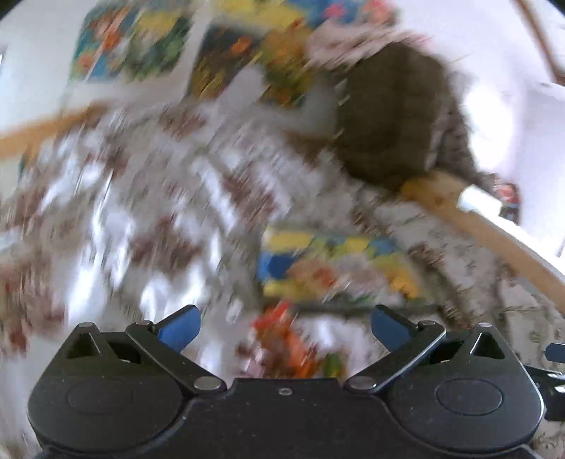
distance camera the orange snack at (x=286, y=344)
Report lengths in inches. 12.3
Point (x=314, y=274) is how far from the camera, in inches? 18.1
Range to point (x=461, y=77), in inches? 45.5
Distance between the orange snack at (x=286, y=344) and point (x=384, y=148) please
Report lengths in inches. 31.1
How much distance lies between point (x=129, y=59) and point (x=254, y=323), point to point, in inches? 42.9
